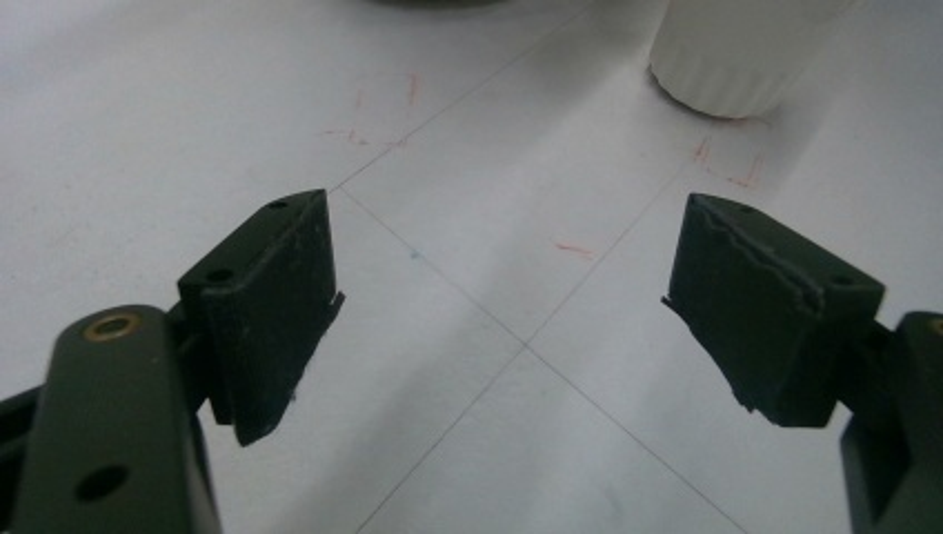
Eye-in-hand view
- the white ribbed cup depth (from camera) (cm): 19
